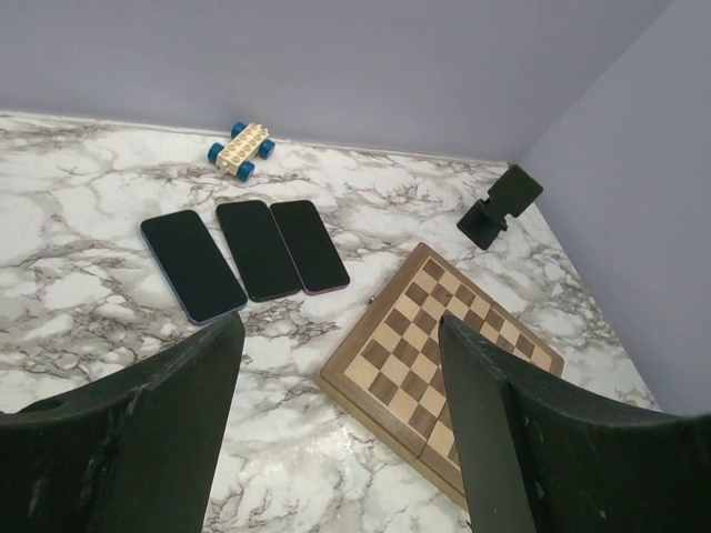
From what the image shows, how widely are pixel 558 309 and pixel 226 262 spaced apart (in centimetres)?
57.4

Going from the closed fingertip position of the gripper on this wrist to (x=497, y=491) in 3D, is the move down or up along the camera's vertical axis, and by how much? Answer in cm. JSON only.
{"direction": "down", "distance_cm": 2.8}

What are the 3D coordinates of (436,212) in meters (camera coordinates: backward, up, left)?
(-0.769, 0.104, -0.137)

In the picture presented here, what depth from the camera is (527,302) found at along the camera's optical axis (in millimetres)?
742

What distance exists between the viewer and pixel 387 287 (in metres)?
0.593

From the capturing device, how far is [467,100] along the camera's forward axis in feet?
2.547

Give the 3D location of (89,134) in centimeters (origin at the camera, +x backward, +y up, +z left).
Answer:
(-55.2, 17.6, 34.5)

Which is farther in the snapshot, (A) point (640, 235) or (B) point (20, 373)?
(A) point (640, 235)

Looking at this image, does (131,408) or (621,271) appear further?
(621,271)

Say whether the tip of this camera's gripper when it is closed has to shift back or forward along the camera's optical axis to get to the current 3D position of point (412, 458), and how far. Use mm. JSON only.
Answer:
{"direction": "forward", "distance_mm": 330}

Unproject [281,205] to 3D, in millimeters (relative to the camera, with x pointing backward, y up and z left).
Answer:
(-612, 93, 108)

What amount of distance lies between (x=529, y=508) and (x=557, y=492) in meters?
0.012

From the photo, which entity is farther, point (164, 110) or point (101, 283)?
point (164, 110)

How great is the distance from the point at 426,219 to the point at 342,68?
27.5cm

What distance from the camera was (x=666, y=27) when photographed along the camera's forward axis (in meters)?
0.738

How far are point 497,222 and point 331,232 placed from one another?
299 millimetres

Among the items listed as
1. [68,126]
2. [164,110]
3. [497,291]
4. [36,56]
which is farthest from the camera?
[497,291]

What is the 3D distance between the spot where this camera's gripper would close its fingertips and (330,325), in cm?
40.5

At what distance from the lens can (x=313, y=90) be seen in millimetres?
653

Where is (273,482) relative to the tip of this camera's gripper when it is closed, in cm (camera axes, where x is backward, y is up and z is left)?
(-27.6, -18.8, 7.7)

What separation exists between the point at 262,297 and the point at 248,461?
0.185 metres

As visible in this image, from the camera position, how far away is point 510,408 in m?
0.084

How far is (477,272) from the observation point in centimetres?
72.8

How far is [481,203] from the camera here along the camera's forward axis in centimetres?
75.0

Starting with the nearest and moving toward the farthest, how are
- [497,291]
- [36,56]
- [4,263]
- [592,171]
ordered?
[4,263], [36,56], [497,291], [592,171]

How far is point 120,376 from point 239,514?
37.1 cm

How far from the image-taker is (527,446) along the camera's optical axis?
77 mm
